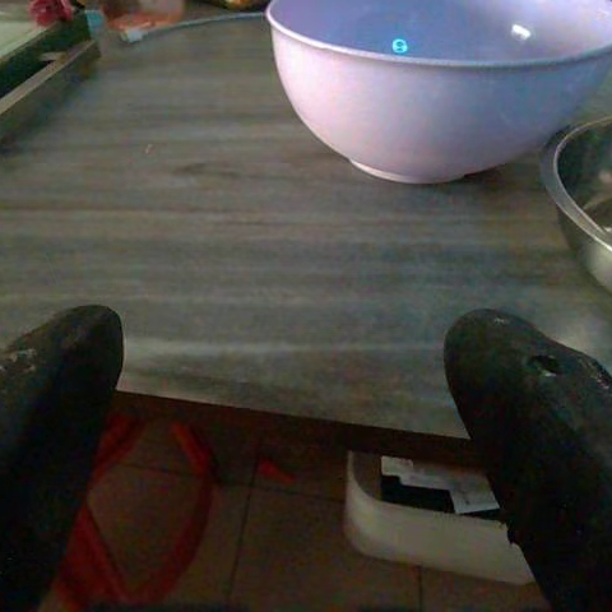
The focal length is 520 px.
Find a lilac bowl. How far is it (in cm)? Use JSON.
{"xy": [426, 92], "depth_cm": 16.4}
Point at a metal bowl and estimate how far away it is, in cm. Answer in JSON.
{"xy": [599, 166], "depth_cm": 19.5}
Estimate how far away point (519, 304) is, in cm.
16.4
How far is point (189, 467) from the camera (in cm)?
84.4
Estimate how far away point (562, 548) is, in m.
0.07
